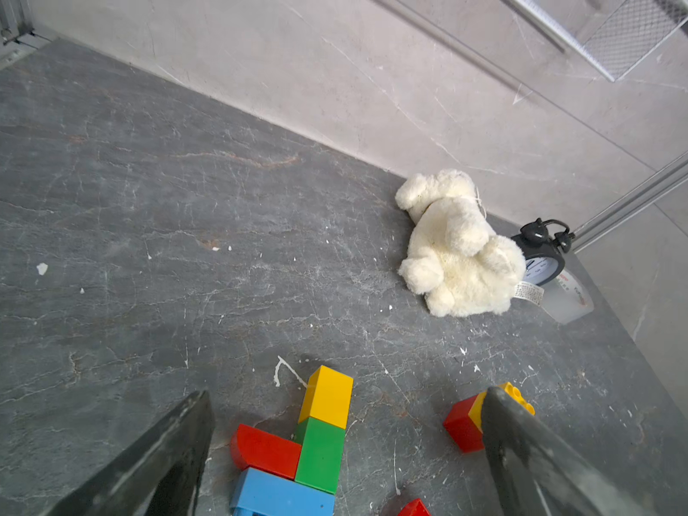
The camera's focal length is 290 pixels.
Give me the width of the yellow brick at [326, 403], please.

Approximately 37 mm.

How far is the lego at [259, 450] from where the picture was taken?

Approximately 196 mm.

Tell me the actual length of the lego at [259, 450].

Approximately 48 mm.

